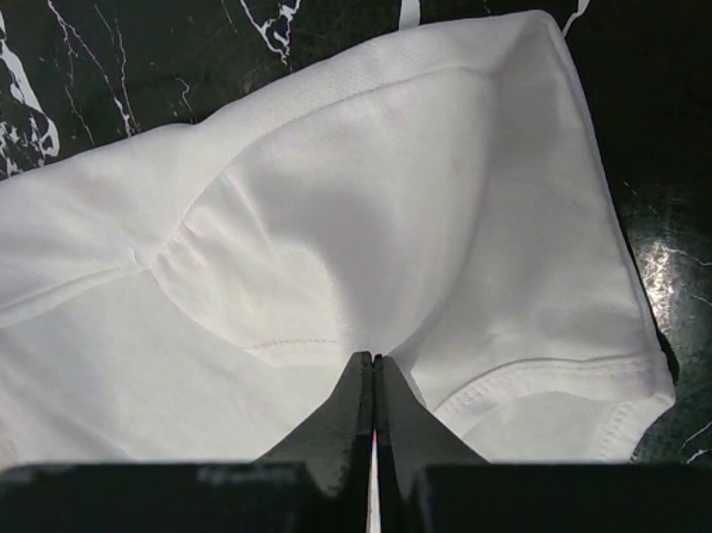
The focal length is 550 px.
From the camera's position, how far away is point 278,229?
200 millimetres

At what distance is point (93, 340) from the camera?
33.1 centimetres

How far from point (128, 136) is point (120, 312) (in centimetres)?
10.6

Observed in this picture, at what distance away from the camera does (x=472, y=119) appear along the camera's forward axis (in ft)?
0.50

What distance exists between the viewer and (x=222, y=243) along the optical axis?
0.22 metres

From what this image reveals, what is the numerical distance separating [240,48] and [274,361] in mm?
125

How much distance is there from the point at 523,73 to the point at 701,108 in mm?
44

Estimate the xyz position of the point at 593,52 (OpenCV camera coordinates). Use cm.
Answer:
(6.0, -5.4, 13.8)

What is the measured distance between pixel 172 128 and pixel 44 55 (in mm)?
75

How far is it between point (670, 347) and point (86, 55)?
0.24 m

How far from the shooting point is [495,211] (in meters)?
0.17

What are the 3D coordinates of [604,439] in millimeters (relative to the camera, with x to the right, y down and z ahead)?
(88, 61, 187)

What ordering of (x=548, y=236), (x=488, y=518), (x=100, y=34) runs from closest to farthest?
(x=488, y=518) < (x=548, y=236) < (x=100, y=34)

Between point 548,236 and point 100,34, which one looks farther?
point 100,34

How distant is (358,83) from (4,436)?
1.586ft

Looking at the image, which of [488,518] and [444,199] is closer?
[488,518]

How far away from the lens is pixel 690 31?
0.13 metres

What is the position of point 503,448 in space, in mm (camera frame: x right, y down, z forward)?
(59, 73, 214)

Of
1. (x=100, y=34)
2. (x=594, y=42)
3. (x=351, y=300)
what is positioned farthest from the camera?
(x=100, y=34)

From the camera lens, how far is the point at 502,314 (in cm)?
18.1

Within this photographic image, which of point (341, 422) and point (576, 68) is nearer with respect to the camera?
point (341, 422)

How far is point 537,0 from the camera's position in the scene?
0.458ft

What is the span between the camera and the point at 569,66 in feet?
0.46
